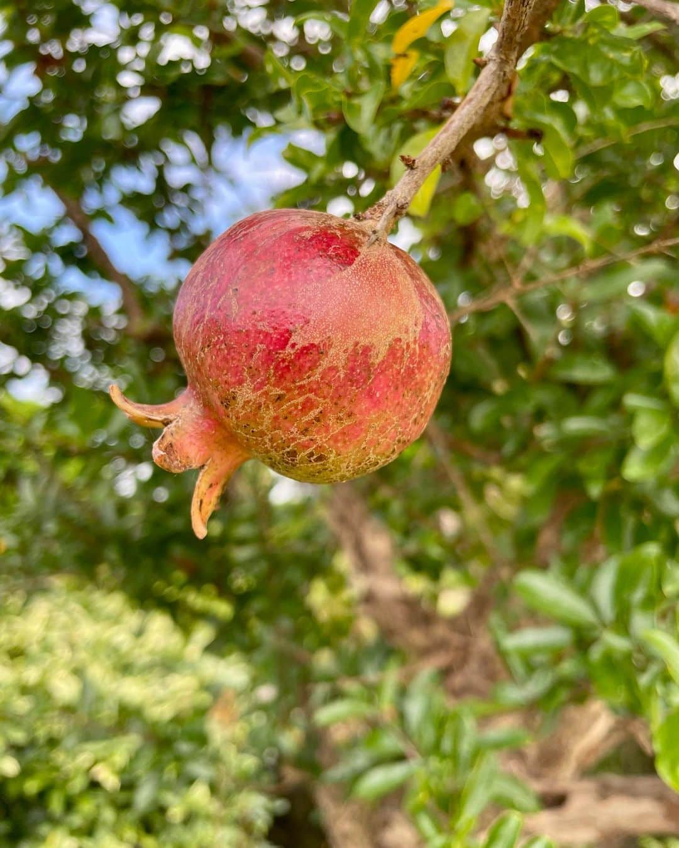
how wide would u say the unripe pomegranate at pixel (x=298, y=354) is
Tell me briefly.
My estimate is 3.2 inches.

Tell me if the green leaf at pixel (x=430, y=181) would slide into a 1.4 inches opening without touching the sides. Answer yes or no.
yes

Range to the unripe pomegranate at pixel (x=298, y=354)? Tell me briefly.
It's roughly 10.6 inches from the lens.

